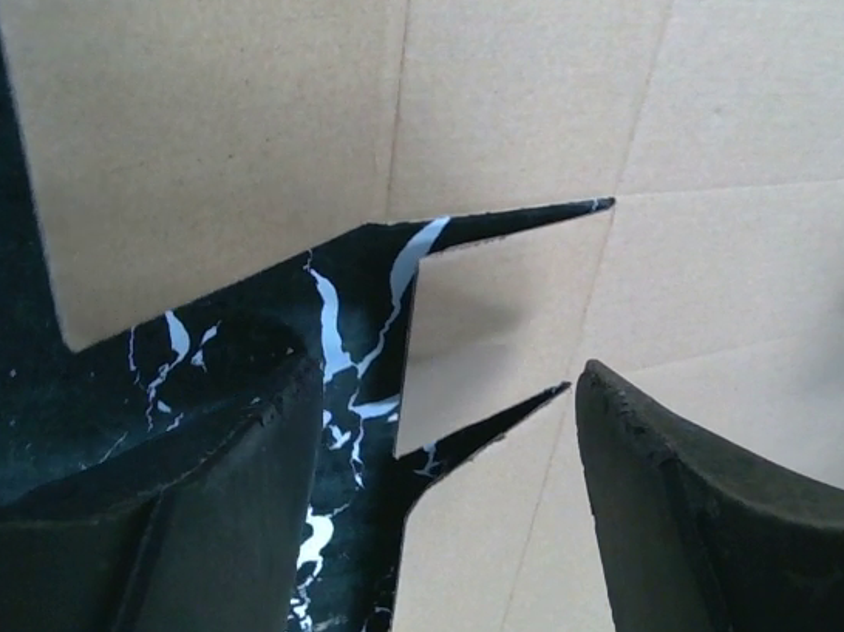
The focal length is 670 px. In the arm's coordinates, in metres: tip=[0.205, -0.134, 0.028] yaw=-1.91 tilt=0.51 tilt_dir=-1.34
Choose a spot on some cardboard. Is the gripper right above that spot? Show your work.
Cardboard: at (816, 81)
Where the gripper would land: (423, 337)
Error right in the picture ≈ 0.108 m
Error up in the picture ≈ 0.048 m
Picture right, in the arm's axes = (cos(yaw), sin(yaw)) = (cos(-1.91), sin(-1.91)) = (-0.333, -0.943)
Picture up, in the arm's axes = (-sin(yaw), cos(yaw)) = (0.943, -0.333)
Move = error right * picture right + error up * picture up = 0.108 * (-0.333, -0.943) + 0.048 * (0.943, -0.333) = (0.009, -0.118) m
Target = tip + move = (0.205, -0.134) + (0.009, -0.118) = (0.214, -0.252) m
Length of the move = sqrt(0.009^2 + (-0.118)^2) = 0.118 m
Lined up (within 0.02 m)? 0.118 >= 0.02, so no
